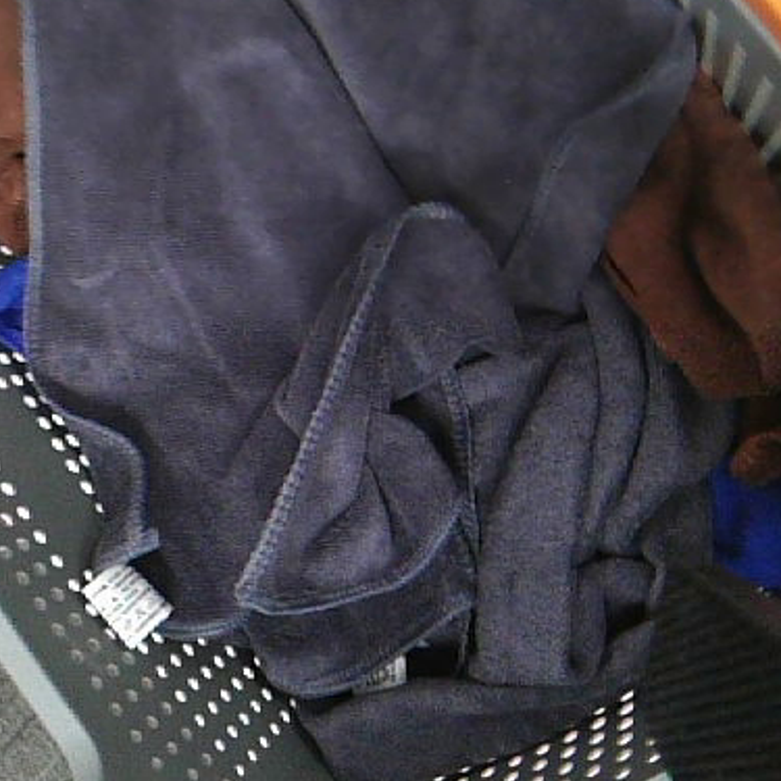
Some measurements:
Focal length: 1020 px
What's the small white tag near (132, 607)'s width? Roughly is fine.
0.03 metres
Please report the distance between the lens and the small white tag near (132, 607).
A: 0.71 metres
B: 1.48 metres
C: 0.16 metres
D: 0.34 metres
D
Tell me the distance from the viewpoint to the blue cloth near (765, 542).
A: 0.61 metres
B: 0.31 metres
B
